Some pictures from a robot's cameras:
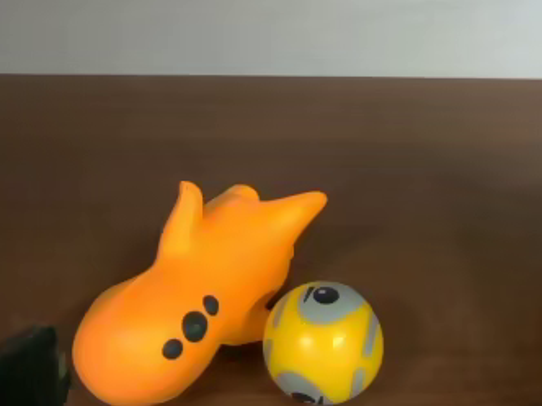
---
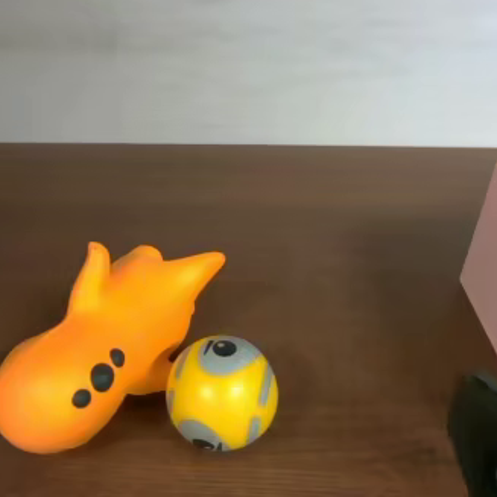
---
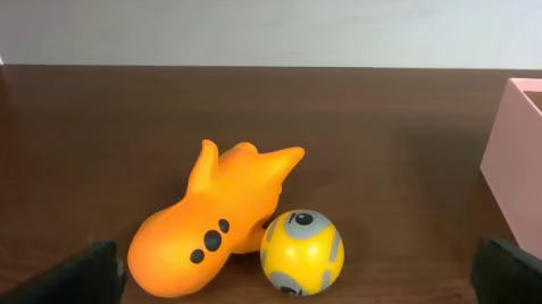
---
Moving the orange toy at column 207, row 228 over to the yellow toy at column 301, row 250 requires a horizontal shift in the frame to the right.
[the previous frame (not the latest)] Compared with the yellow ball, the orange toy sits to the left in the photo.
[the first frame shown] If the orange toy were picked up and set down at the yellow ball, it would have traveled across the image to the right.
